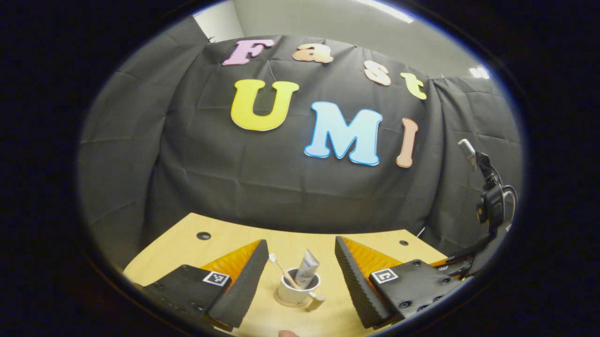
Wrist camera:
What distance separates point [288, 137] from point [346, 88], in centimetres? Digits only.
48
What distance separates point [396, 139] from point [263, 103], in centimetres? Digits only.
80
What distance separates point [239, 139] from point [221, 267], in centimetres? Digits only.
72
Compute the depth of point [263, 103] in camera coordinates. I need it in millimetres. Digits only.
697
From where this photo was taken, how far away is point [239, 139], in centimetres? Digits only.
70
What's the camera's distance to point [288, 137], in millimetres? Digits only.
724
